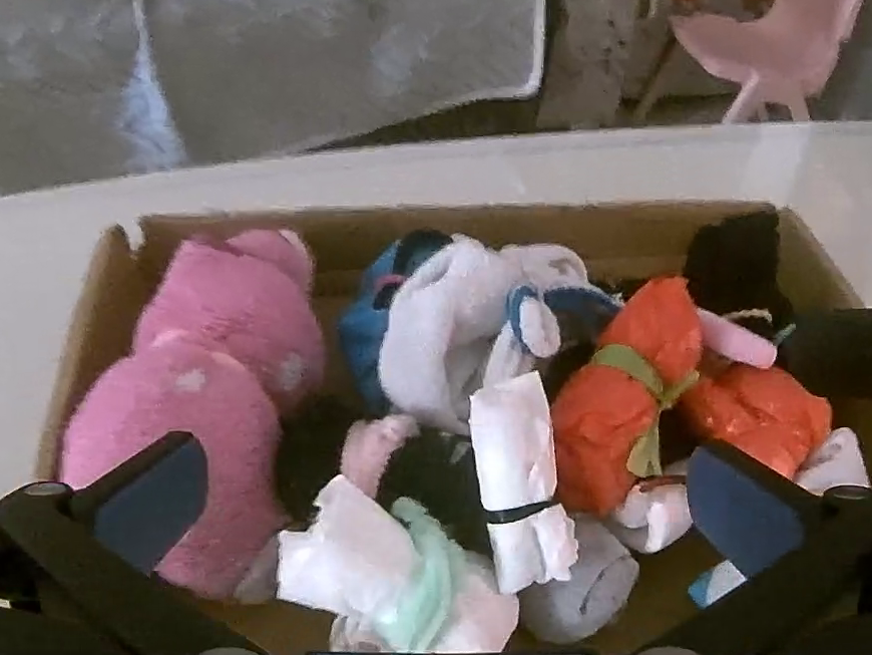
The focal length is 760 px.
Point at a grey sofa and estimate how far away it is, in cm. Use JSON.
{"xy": [103, 14], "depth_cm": 90.4}
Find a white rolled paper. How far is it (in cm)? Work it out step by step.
Position in the image: (520, 475)
Opposite edges: (499, 379), (542, 582)
Apparent span = sqrt((542 - 499)^2 + (582 - 379)^2) = 208 px
True span ≈ 6.1 cm
Depth = focal length * true span / apparent span = 760 * 6.1 / 208 = 22.3 cm
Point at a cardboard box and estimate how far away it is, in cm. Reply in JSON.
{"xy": [818, 274], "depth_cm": 32.5}
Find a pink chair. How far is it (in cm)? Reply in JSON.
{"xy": [776, 24], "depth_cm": 133.8}
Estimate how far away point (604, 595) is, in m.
0.215
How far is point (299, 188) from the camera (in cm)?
43.0
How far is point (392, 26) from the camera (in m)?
1.022
